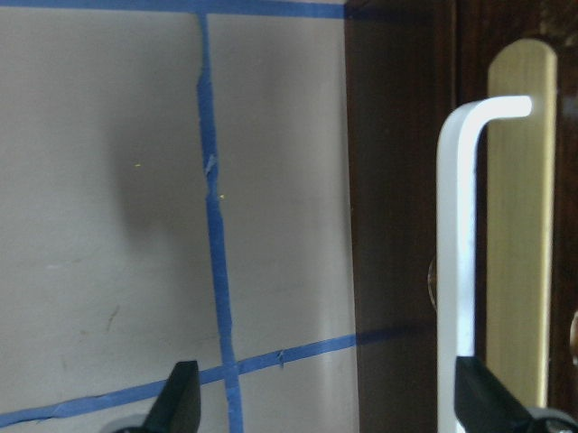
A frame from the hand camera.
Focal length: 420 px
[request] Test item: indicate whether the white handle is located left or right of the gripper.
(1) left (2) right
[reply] 2
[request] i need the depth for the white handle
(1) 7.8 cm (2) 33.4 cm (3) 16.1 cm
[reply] 3
